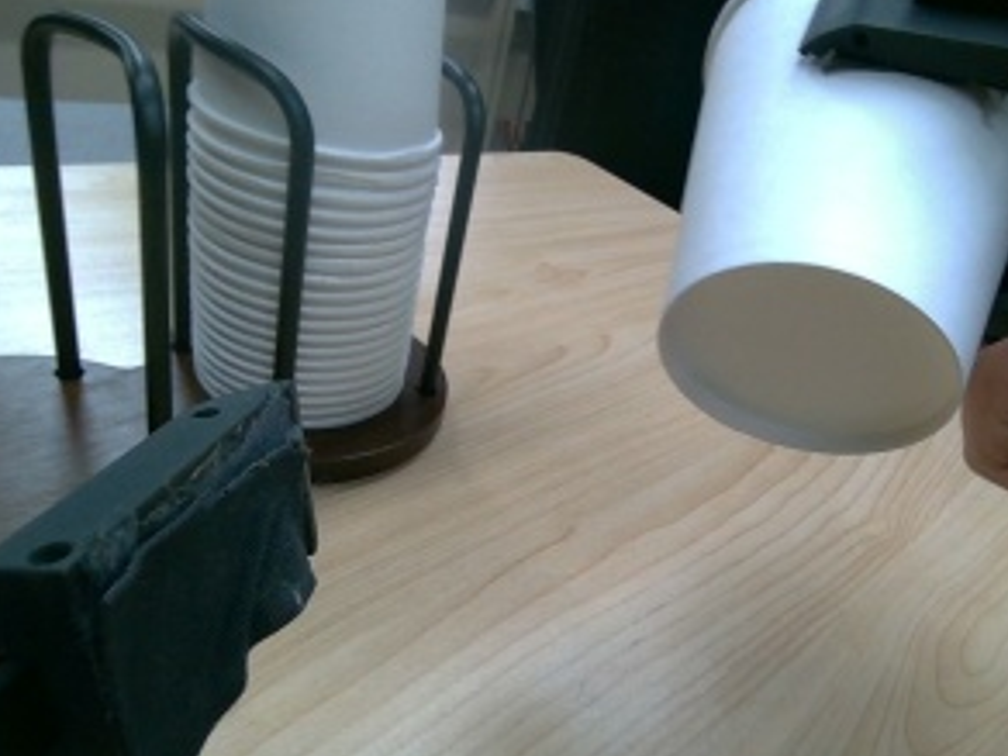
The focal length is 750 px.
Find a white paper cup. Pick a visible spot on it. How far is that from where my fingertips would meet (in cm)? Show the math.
Where the fingertips would meet: at (667, 447), depth ≈ 11.4 cm
White paper cup: at (861, 167), depth ≈ 12.2 cm
Ahead = object depth - fingertip depth = 12.2 - 11.4 = 0.8 cm
Right of the fingertips ≈ 3.3 cm
Down from the fingertips ≈ -4.5 cm
Distance = √(ahead² + right² + down²) = √(0.8² + 3.3² + (-4.5)²) = 5.6 cm
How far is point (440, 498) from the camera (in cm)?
26.7
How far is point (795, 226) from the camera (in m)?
0.12
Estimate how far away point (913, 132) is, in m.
0.12
